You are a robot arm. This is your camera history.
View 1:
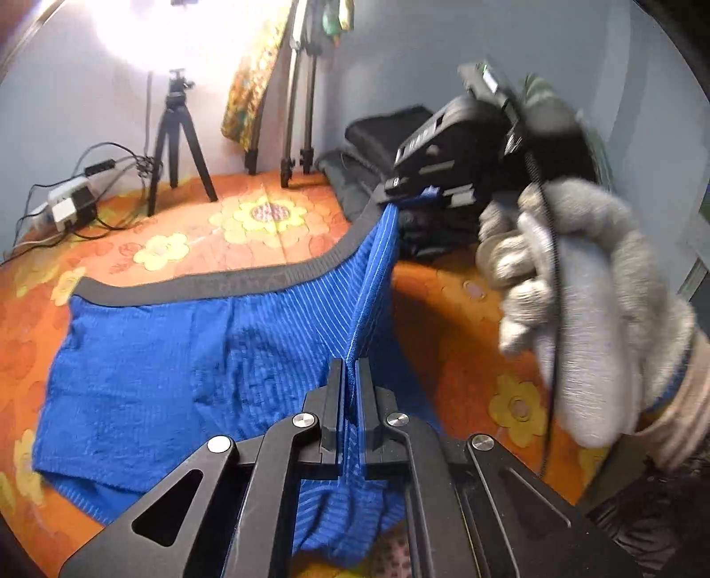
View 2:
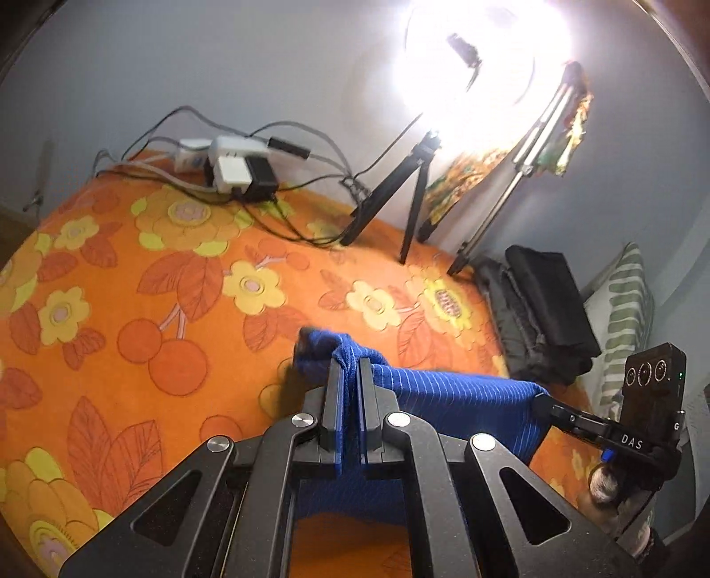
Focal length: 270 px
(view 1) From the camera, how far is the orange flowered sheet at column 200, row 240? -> 29.1cm
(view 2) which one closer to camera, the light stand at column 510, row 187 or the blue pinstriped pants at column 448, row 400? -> the blue pinstriped pants
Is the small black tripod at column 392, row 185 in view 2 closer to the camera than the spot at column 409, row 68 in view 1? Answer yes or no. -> yes
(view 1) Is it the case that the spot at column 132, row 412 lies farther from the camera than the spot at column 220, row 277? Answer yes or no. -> no
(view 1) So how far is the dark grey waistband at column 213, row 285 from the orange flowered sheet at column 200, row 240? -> 9.2cm
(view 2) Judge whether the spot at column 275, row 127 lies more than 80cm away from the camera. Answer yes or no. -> no
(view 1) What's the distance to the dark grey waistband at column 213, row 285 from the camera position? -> 23.9cm
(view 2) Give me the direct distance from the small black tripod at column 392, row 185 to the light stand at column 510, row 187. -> 22.3cm
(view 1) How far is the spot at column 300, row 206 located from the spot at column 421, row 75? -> 40.6cm
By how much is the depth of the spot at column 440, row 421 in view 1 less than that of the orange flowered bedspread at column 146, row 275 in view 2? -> 3.2cm
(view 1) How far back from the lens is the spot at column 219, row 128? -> 37.8cm
